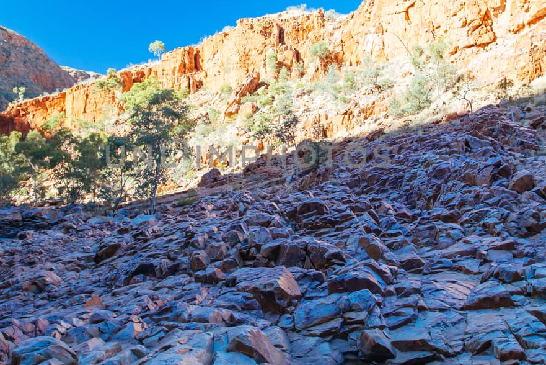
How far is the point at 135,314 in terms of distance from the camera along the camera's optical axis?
5958mm

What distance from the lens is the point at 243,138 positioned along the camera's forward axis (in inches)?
1170

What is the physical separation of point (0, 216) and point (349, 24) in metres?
31.9

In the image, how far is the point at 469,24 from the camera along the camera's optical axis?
98.1ft

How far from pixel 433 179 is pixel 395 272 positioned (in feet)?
13.9

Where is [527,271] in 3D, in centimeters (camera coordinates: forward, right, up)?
(565, 317, -109)

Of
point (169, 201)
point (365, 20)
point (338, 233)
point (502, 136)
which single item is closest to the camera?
point (338, 233)

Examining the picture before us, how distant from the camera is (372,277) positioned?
5.85 metres

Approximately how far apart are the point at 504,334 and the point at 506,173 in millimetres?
5763

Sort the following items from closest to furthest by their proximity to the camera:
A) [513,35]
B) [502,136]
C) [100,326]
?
[100,326]
[502,136]
[513,35]

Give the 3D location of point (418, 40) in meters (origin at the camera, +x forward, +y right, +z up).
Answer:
(32.86, 11.10, 10.96)

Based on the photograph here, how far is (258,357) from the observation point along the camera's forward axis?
4372 millimetres

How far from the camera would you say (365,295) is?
5.53 metres

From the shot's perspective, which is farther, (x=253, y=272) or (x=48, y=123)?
(x=48, y=123)

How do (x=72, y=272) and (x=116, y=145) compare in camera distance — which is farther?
(x=116, y=145)

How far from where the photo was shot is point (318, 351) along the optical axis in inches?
191

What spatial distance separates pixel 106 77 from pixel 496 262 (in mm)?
50941

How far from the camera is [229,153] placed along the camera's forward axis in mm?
29553

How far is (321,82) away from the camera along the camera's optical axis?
35.1 m

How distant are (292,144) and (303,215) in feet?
46.8

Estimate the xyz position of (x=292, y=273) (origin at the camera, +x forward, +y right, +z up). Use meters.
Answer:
(6.71, 0.27, -1.38)

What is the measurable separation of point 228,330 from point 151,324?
4.52 feet

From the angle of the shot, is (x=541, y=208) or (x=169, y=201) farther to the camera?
(x=169, y=201)
